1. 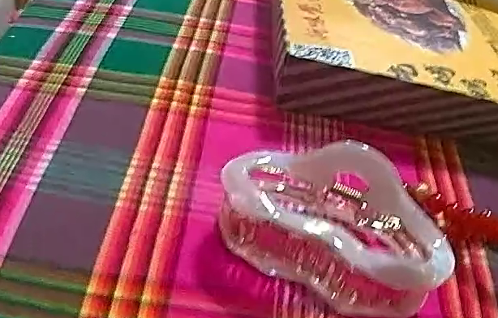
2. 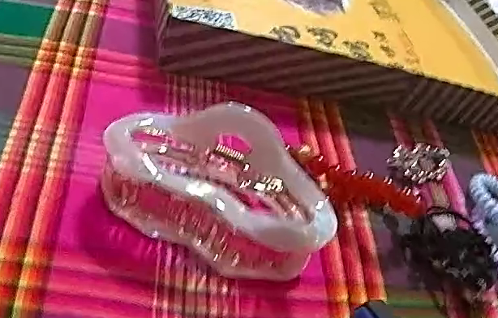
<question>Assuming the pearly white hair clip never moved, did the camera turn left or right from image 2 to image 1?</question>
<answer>Left.</answer>
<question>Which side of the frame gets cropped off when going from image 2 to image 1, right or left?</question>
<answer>Right.</answer>
